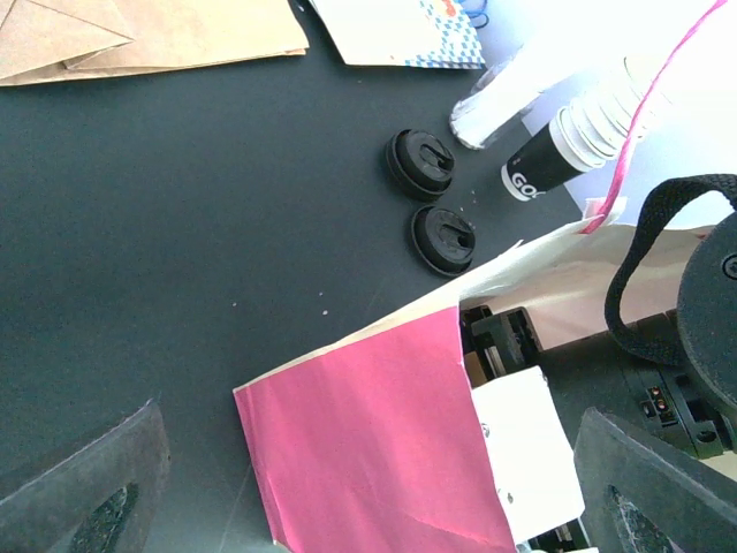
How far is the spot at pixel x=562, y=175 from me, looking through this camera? 57 cm.
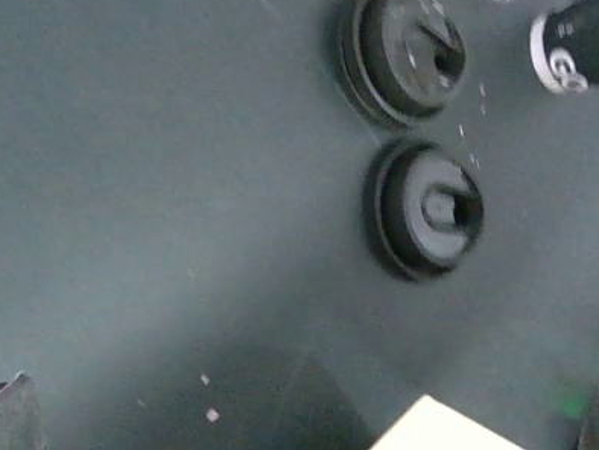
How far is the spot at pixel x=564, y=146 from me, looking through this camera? 48 cm.
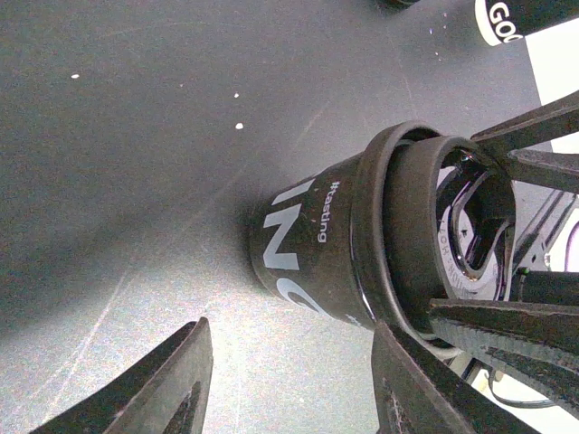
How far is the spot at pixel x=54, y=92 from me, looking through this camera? 14 cm.
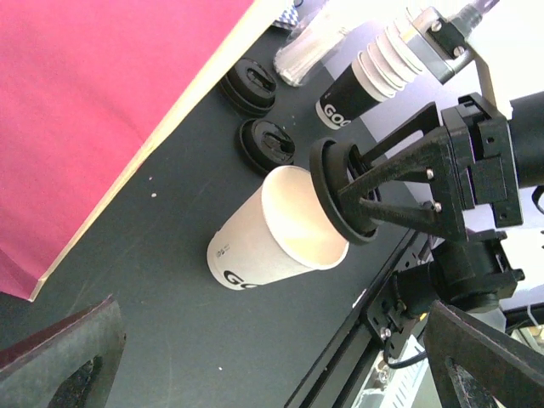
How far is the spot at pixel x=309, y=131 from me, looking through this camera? 53 cm.
